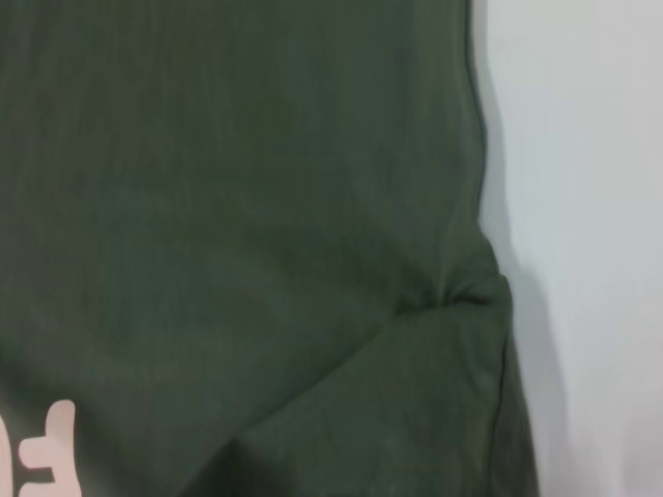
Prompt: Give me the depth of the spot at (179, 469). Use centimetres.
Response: 25.4 cm

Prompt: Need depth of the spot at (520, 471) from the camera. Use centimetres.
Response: 21.9 cm

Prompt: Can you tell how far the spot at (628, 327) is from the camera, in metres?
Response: 0.217 m

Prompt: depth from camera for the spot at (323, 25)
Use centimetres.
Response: 26.9 cm

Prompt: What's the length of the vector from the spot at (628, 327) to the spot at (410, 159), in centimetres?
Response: 9.9 cm

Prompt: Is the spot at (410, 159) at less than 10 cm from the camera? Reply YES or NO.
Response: NO

